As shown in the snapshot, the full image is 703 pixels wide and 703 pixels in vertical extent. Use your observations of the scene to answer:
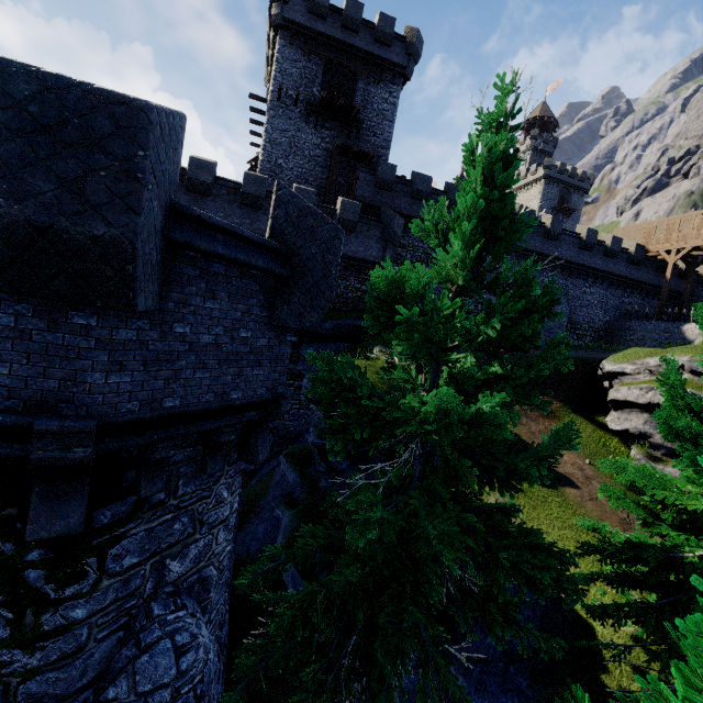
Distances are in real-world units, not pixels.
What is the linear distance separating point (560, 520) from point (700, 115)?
11496 centimetres

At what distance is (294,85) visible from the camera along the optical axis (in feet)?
85.4

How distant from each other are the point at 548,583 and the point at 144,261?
6.83m

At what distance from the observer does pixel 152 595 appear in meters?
5.42

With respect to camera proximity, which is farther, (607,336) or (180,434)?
(607,336)

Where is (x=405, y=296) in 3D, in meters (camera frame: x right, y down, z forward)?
(0.75, -0.77, 4.87)

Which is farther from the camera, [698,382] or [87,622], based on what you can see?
[698,382]

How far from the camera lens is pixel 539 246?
3072 centimetres

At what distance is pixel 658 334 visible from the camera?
30.3 m

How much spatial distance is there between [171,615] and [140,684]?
799 millimetres

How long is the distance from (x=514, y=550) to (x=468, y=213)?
17.4ft

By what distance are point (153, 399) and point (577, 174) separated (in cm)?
8224

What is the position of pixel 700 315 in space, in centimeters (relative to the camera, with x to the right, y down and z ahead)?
(669, -68, 674)

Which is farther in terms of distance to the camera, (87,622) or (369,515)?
(87,622)

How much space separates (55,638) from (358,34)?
116 feet

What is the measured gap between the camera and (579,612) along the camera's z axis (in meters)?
9.16

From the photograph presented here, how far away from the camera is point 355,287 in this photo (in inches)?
962

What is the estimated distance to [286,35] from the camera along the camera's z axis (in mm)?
25453

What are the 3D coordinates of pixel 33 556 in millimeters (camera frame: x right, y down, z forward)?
(-3735, 2406, 4129)

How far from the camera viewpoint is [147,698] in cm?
492

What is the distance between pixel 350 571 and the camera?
4082 millimetres

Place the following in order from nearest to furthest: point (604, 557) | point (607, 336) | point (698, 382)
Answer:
1. point (604, 557)
2. point (698, 382)
3. point (607, 336)

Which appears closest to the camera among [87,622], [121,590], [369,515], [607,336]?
[369,515]
